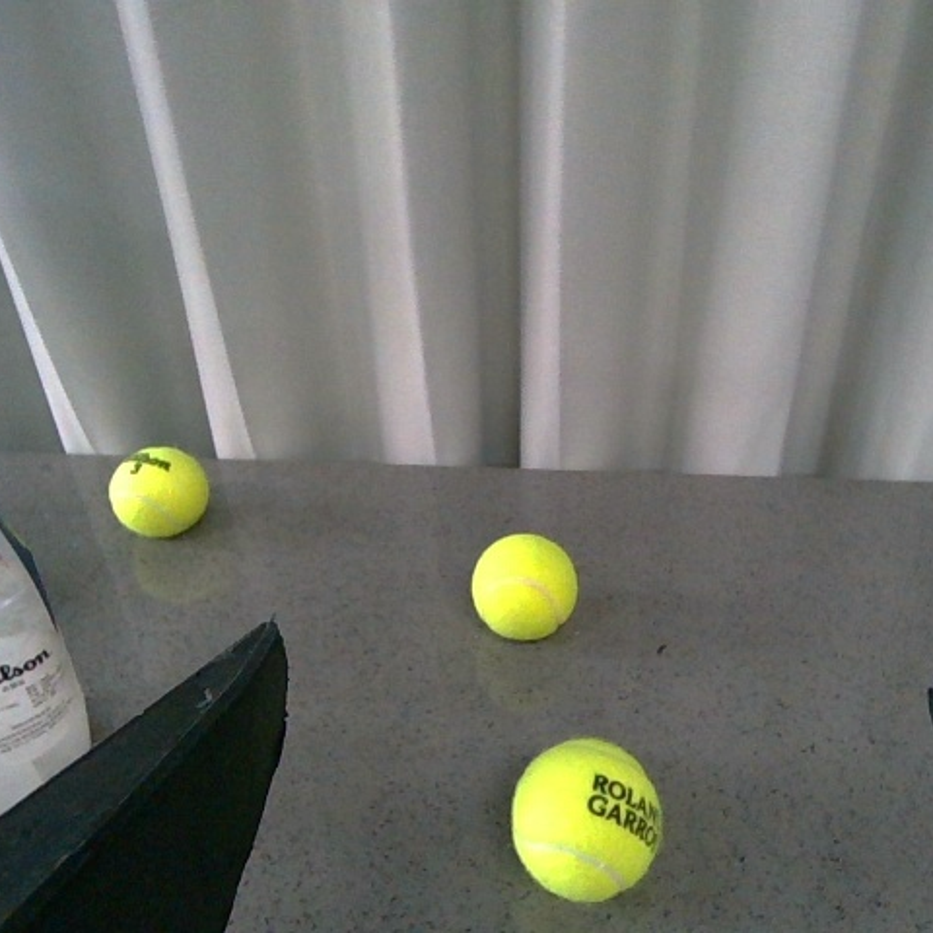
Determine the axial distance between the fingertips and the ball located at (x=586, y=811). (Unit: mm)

134

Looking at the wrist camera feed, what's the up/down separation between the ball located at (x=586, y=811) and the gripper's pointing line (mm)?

down by 215

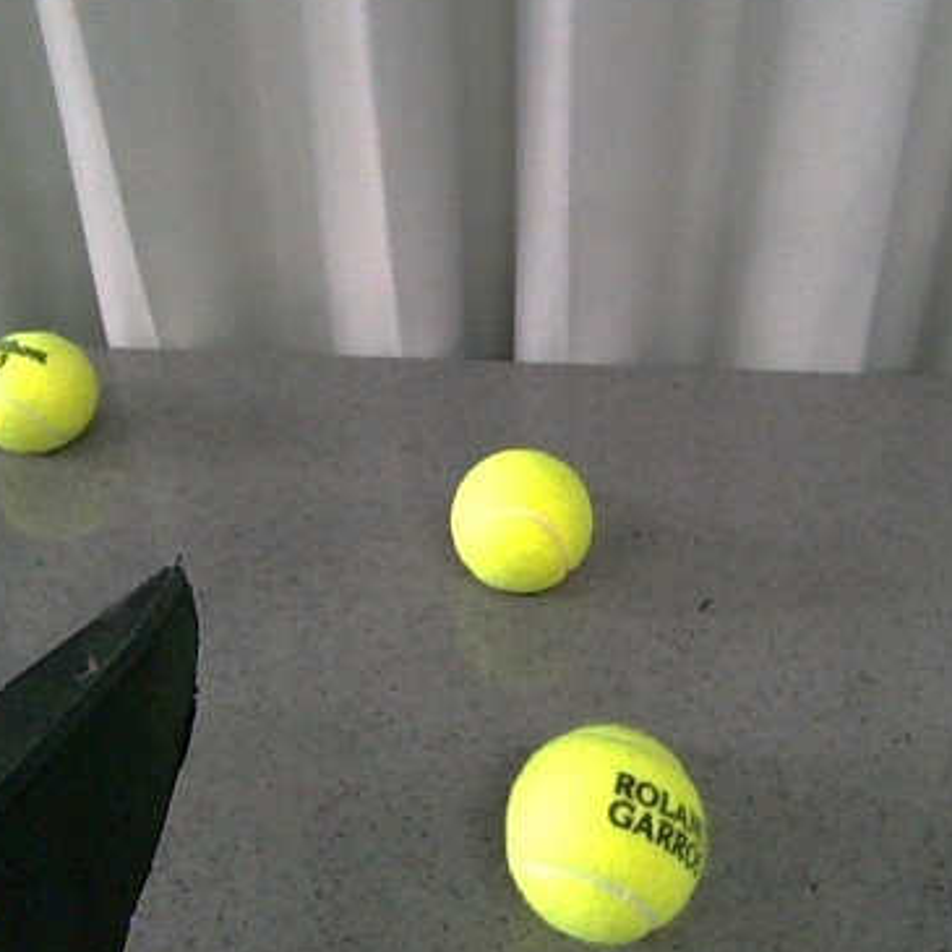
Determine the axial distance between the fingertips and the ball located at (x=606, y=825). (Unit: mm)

132

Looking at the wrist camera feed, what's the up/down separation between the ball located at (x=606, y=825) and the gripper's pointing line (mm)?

down by 215

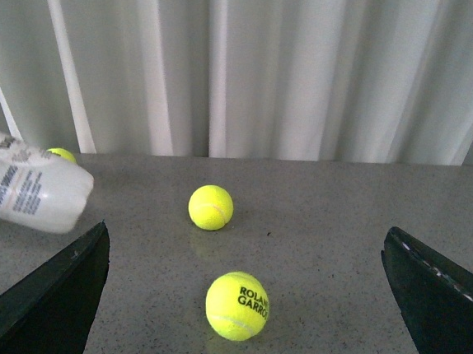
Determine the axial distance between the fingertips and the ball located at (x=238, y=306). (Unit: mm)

131

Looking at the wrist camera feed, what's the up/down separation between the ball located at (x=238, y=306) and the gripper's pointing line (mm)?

down by 217

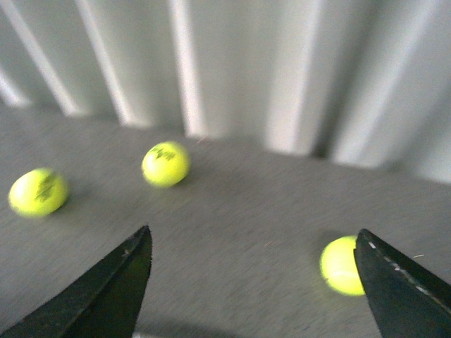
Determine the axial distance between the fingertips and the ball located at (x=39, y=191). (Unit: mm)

272

